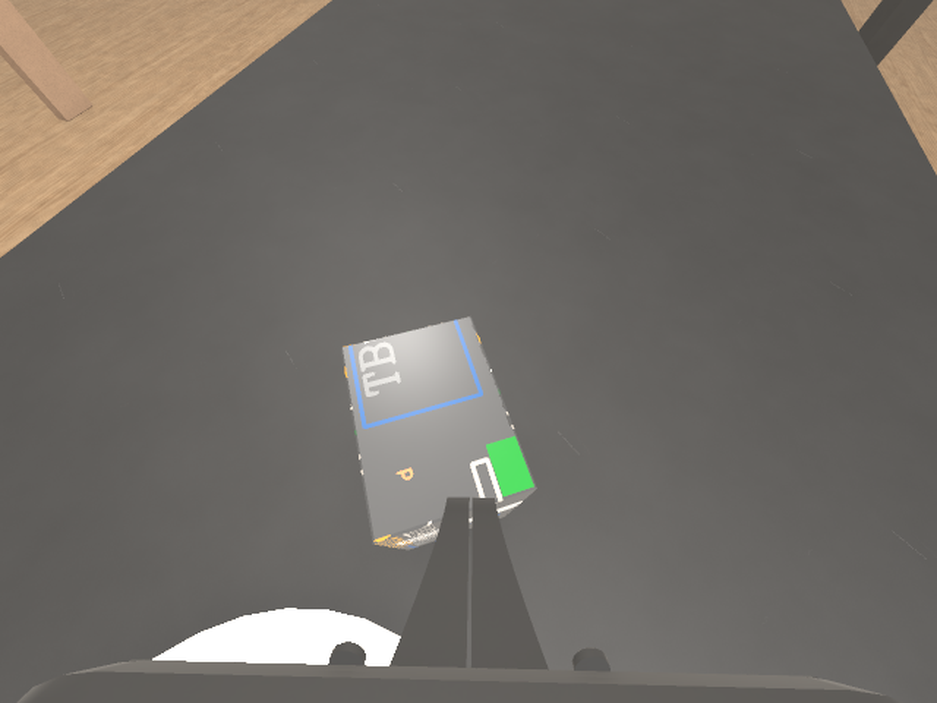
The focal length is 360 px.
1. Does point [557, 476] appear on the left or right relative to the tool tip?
Right
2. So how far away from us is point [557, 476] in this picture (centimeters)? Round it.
~21 cm
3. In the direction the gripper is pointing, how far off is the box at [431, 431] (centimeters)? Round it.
~2 cm
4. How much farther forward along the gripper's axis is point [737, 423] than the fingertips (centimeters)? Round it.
~12 cm
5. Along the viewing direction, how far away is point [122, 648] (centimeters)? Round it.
~17 cm
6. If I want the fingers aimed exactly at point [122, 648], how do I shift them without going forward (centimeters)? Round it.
16 cm left, 10 cm down
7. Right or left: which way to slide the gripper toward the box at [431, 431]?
Left
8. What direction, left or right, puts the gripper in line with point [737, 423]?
Right
